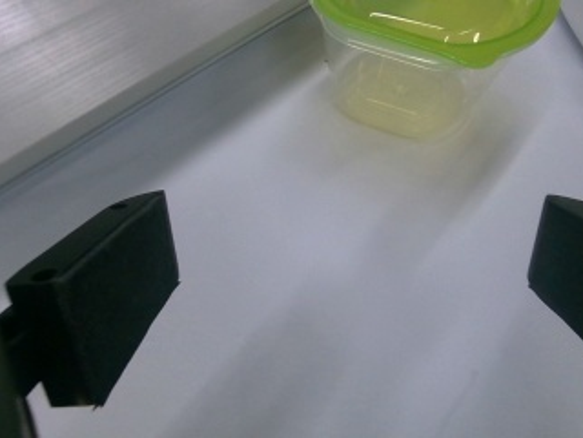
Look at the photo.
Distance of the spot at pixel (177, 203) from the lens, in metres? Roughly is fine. 0.18m
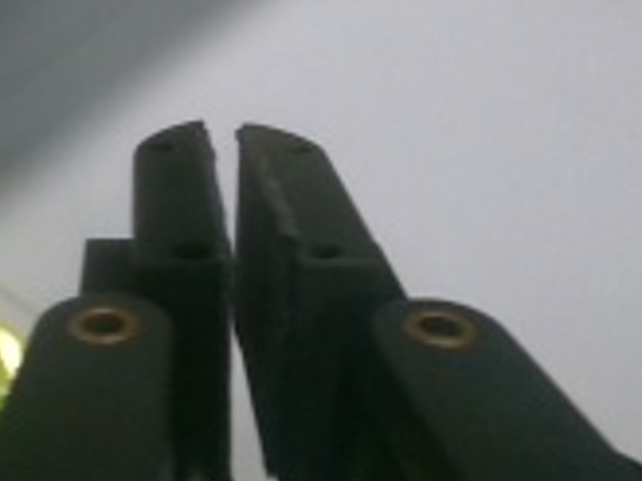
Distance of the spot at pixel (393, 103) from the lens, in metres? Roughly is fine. 0.20m
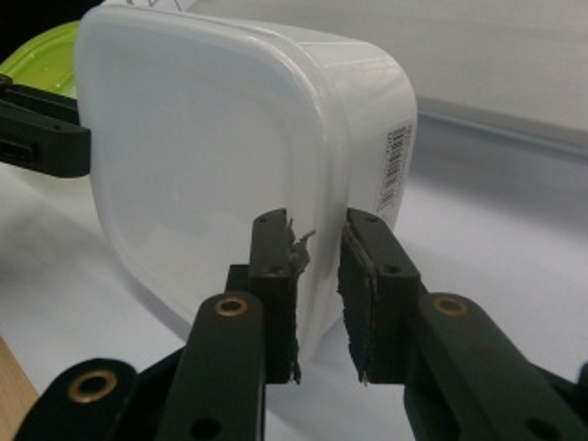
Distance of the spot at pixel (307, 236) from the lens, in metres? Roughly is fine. 0.10m
